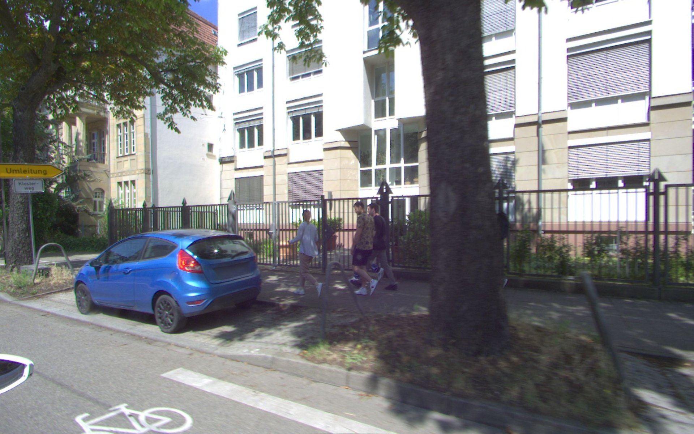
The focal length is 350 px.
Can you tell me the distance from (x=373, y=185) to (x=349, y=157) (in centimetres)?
171

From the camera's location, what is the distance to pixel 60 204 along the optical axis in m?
23.2

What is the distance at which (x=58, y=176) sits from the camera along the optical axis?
9746mm

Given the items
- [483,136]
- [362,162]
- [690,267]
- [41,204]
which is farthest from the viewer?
[41,204]

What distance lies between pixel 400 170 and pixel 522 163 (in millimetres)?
6095

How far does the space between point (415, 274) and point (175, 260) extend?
5.17 m

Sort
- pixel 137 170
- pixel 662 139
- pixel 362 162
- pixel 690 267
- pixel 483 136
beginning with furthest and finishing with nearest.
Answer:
pixel 137 170, pixel 362 162, pixel 662 139, pixel 690 267, pixel 483 136

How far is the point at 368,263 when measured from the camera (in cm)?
696

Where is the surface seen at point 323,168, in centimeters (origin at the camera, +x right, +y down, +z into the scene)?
(-114, -250, 1677)

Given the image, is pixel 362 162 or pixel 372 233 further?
pixel 362 162

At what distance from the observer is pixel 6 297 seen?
7948mm

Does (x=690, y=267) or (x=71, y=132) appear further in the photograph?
(x=71, y=132)

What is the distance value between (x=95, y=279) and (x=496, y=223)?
258 inches

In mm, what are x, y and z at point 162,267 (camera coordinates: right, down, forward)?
(-2762, 625, 5312)

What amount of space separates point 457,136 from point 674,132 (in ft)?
36.9

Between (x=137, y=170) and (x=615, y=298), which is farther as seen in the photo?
(x=137, y=170)

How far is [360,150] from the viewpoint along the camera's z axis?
16.6 m

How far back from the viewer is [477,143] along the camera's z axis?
11.5 feet

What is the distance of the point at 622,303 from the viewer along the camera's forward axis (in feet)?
19.7

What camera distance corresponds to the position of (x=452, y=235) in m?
3.56

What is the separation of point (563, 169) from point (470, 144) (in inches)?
411

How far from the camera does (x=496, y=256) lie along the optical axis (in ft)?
11.5

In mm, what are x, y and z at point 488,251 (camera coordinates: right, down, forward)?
(1391, 268, 3503)
